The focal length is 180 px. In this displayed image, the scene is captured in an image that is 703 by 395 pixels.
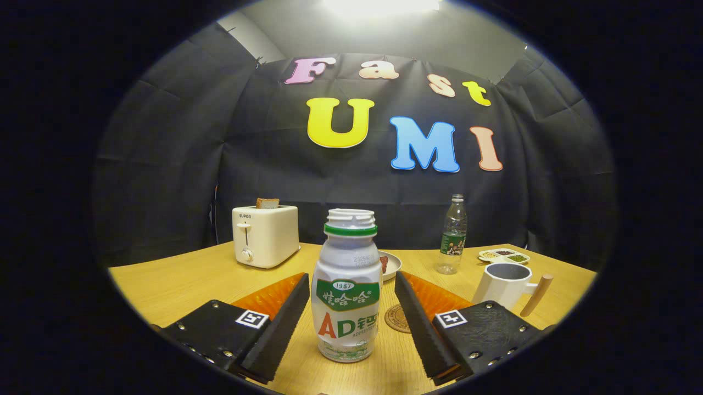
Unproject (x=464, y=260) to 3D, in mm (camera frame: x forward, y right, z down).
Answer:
(464, 334, 201)

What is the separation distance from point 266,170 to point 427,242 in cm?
80.3

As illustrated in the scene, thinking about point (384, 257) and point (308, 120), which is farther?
point (308, 120)

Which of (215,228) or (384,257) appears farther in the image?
(215,228)

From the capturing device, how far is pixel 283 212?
0.44 meters

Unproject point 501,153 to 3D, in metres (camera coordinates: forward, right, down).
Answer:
(0.736, 0.810, -0.328)

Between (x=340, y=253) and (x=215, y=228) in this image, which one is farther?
(x=215, y=228)

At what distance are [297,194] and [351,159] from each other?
28.3cm

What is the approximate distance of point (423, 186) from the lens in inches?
29.05

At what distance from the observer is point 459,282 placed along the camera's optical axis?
1.053 ft

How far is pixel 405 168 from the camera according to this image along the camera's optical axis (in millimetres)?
736

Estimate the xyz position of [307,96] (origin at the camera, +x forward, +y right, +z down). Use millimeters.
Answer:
(723, -249, -624)

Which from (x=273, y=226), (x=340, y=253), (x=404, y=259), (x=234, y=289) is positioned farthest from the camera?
(x=404, y=259)

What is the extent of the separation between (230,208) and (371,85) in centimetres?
99.7

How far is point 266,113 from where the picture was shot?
71.8 cm

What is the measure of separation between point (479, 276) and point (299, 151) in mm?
826

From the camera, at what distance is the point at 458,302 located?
0.08 metres

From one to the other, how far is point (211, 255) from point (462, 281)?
0.67 m

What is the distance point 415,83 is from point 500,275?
3.431 feet

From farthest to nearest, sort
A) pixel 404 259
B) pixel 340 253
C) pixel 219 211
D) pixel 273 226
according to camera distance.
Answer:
pixel 219 211
pixel 404 259
pixel 273 226
pixel 340 253

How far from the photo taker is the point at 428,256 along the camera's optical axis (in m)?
0.53

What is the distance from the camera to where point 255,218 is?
13.94 inches

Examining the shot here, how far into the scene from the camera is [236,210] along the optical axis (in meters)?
0.35
